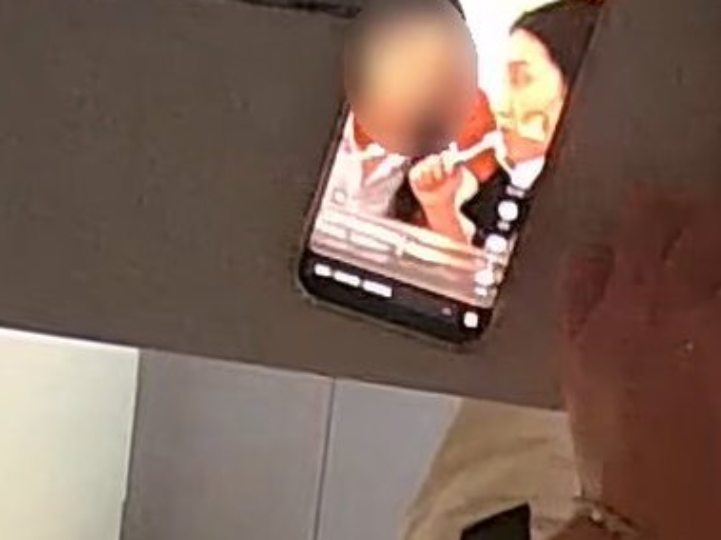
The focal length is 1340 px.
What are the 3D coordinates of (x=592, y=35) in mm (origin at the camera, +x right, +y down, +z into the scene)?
(78, -78, 440)

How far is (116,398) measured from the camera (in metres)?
1.211

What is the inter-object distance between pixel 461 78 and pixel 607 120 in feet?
0.170

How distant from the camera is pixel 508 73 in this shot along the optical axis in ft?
1.450

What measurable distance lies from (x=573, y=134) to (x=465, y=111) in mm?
38

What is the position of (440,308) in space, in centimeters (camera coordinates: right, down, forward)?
(2.8, 1.3, 46.1)

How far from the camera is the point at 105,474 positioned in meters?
1.205

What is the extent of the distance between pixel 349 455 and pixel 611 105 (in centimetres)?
94.8

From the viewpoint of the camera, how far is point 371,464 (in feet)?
4.430

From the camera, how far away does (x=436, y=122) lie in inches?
17.54

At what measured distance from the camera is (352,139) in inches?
17.79

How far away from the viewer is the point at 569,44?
0.440 metres

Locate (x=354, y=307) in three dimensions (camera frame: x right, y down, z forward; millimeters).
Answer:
(-2, 13, 466)

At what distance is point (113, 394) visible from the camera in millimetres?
1202

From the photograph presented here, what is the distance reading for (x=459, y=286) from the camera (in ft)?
1.503
